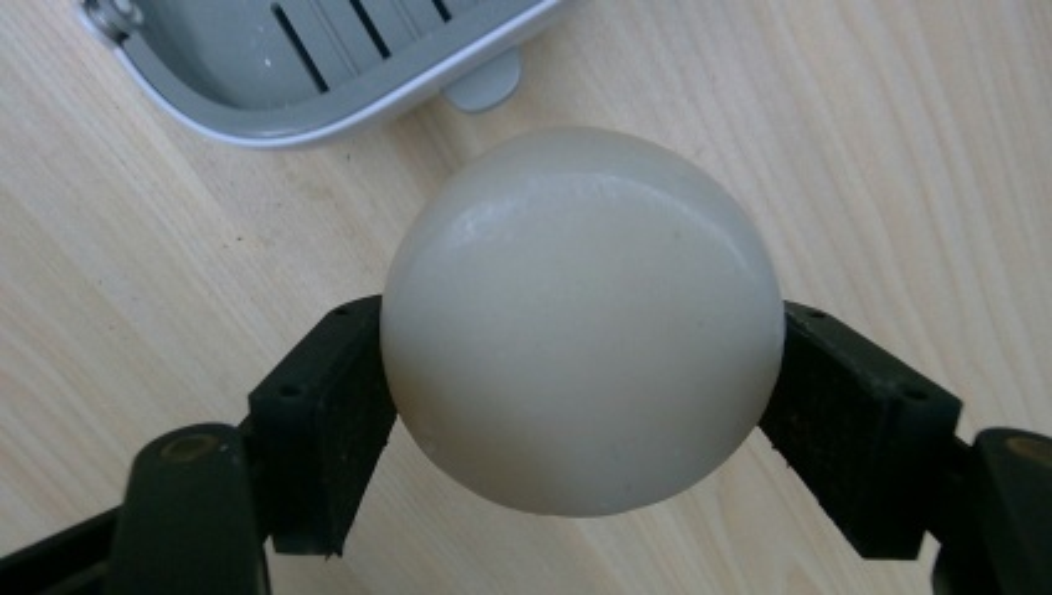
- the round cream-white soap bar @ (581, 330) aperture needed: 6.1 cm.
